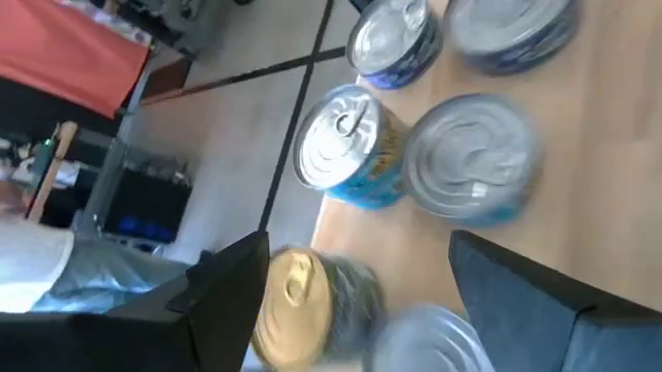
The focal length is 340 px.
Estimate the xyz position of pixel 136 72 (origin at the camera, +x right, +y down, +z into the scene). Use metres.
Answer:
(-2.268, -1.340, 3.822)

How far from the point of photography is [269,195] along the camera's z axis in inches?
73.11

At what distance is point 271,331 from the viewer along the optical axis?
8.97 inches

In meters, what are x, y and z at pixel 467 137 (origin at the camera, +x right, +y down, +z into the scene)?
(0.085, -0.033, 0.212)

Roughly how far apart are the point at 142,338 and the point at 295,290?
7.38 inches

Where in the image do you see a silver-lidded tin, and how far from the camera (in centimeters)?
[424,339], 19.2 centimeters

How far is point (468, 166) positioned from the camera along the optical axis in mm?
207

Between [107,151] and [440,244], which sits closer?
[440,244]

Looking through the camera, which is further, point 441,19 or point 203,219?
point 203,219

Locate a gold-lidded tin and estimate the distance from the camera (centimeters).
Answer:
(295, 309), 22.2 centimeters

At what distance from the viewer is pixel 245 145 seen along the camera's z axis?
2.191 meters

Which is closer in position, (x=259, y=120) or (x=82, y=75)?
(x=259, y=120)

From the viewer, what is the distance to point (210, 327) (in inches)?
2.60

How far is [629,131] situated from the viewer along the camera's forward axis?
21.8 centimetres

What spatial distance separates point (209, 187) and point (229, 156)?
0.266 meters

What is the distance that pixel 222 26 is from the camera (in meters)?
3.095

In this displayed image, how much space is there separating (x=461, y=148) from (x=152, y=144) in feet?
12.290

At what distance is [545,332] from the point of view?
0.066m

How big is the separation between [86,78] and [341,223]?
4402mm
